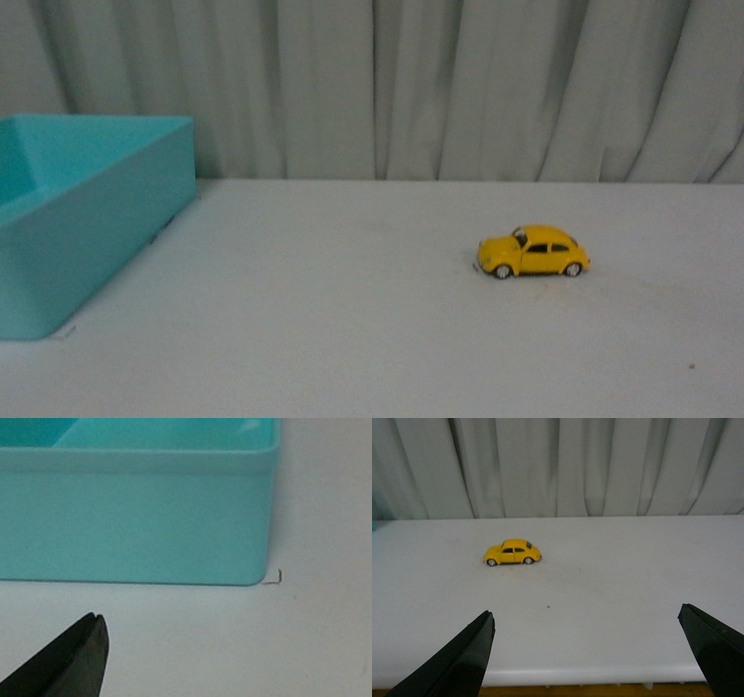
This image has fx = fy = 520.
Can you see whether the surface at (307, 577) or the surface at (63, 646) is farther from the camera? That's the surface at (307, 577).
closer to camera: the surface at (151, 513) or the surface at (295, 486)? That would be the surface at (151, 513).
What's the range from the camera to the surface at (303, 476)? The depth is 0.496 m.
Judging from the image, how far is the surface at (307, 577) from the surface at (295, 486)? approx 0.145 m
Tell me the distance from the viewpoint to the surface at (4, 576). Maybe 0.385 m.
Work out how far the surface at (4, 576) is from the surface at (303, 476). About 0.279 m apart.
